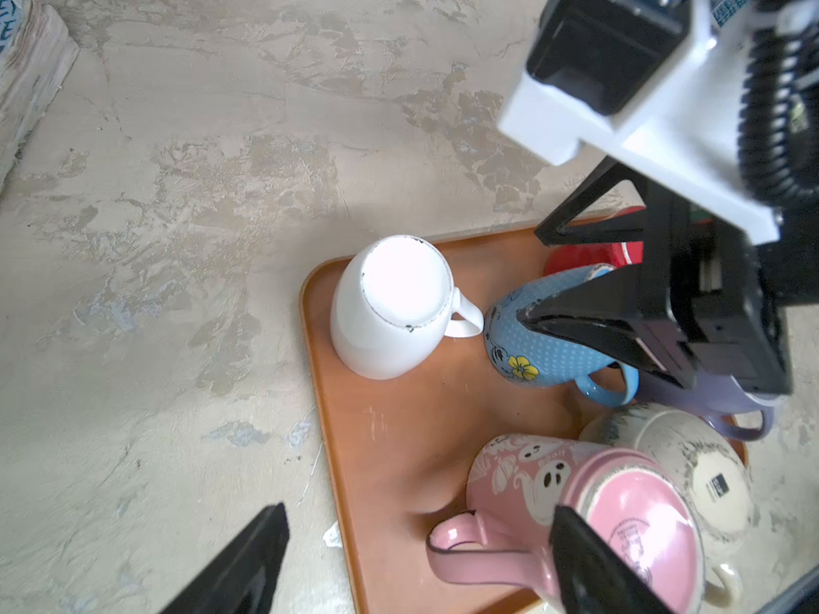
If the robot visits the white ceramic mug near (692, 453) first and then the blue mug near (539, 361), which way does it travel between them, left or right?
Left
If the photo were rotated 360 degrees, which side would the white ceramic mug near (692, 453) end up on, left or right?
Right
